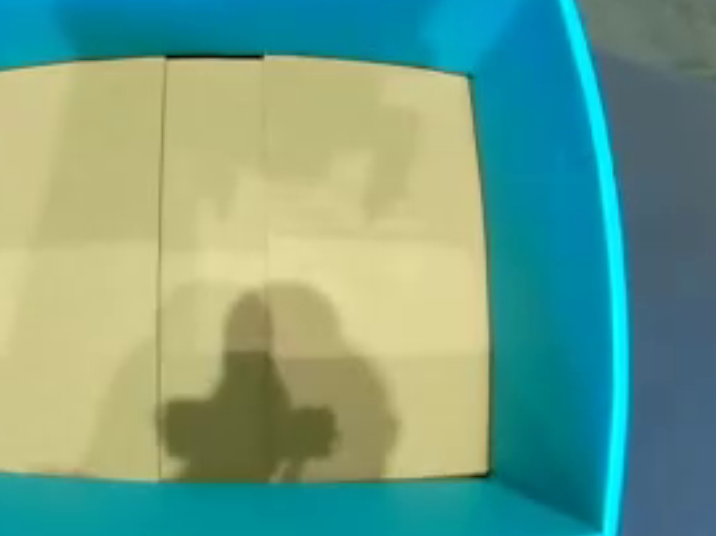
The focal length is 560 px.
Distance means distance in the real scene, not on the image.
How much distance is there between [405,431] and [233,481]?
4.39 inches

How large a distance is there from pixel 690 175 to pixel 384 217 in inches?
11.70

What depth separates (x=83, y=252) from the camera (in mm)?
317

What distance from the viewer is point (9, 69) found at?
32.2 cm

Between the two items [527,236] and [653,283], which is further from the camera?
[653,283]

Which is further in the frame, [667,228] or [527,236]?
[667,228]

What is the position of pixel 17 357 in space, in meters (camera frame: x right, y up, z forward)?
(-0.210, -0.051, 0.298)

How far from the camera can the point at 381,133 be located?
367 mm

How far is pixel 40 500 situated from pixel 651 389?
1.402 feet

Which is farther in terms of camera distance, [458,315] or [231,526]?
[458,315]

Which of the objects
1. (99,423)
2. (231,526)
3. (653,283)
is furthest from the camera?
(653,283)

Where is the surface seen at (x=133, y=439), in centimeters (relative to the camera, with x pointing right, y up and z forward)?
(-13.4, -10.2, 30.5)

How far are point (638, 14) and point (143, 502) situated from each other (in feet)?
6.13

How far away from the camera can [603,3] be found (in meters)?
1.47

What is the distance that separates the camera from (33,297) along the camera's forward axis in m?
0.31

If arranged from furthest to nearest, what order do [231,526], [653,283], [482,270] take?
[653,283] → [482,270] → [231,526]

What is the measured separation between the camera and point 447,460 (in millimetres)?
343

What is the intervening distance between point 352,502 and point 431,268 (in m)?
0.15

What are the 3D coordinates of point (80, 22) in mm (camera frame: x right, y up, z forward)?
(-159, 158, 290)

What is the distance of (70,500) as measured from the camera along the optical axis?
24.7cm

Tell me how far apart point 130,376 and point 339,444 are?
0.14 metres

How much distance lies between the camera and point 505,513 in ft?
0.85

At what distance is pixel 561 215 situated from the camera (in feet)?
0.91
